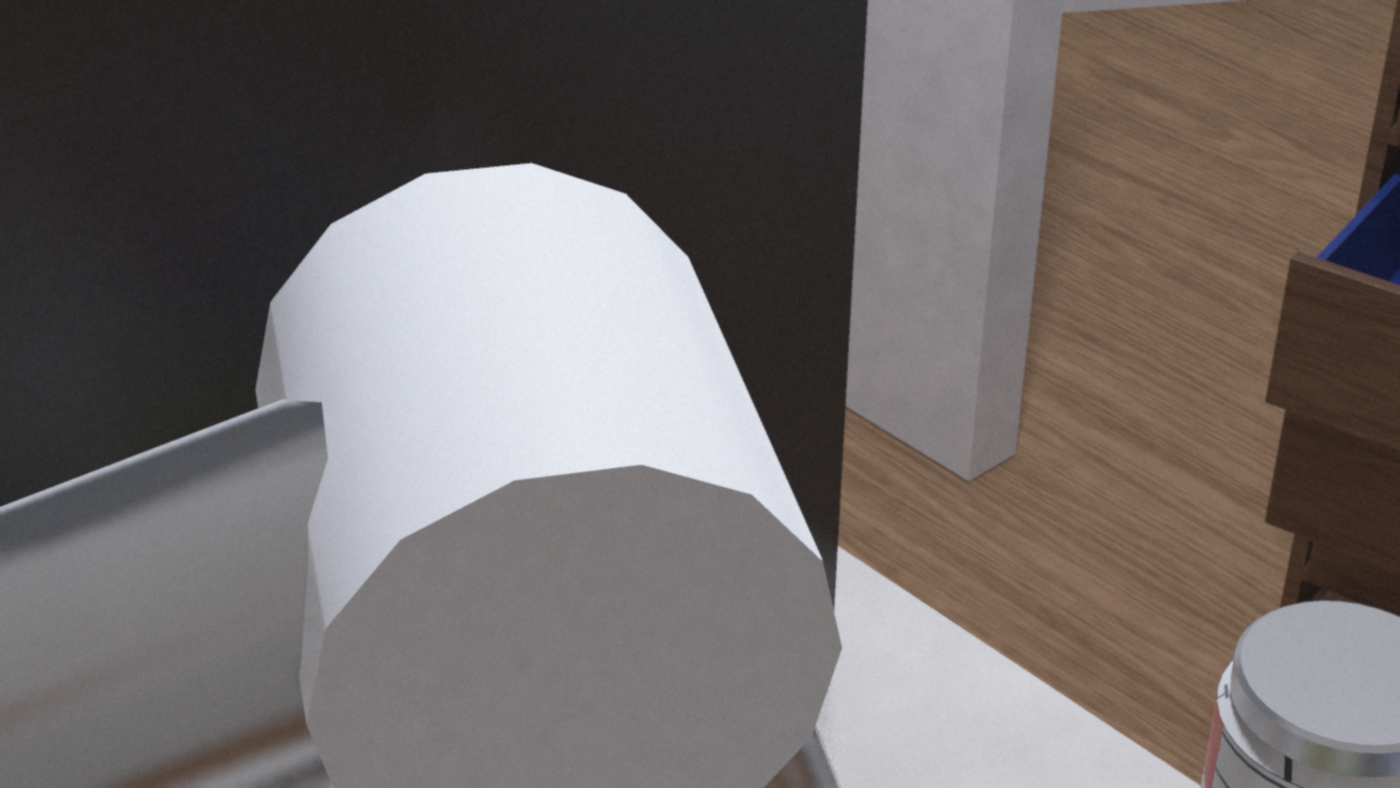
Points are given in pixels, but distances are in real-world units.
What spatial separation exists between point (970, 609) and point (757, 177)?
5.601 feet

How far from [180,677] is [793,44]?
1.552 ft

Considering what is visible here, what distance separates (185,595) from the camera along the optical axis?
0.461 metres

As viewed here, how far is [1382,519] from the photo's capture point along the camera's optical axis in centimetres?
204.9

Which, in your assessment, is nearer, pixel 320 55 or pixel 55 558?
pixel 55 558

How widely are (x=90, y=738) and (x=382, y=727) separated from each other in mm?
56

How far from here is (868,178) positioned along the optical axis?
2.656 m

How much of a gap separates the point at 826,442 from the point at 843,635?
0.108 m

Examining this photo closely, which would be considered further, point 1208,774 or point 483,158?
point 1208,774

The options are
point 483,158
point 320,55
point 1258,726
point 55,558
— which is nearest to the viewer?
point 55,558

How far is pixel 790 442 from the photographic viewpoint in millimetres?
986

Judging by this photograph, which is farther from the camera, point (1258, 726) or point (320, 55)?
point (1258, 726)

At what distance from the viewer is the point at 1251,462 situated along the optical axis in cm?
276.9

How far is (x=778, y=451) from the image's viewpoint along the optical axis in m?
0.981

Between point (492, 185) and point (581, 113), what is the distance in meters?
0.279

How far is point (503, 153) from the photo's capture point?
0.770 meters

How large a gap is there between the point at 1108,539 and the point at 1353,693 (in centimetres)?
183.1

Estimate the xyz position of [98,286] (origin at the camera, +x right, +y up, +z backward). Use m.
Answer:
(-0.167, 0.030, -0.668)

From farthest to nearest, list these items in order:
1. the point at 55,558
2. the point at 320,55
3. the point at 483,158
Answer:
the point at 483,158
the point at 320,55
the point at 55,558

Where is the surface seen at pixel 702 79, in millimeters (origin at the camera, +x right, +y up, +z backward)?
(1, 110, -840)

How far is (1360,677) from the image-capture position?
33.08 inches

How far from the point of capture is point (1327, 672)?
84.2 cm

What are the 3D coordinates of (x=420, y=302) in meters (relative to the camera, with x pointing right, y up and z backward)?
(-0.056, 0.018, -0.486)
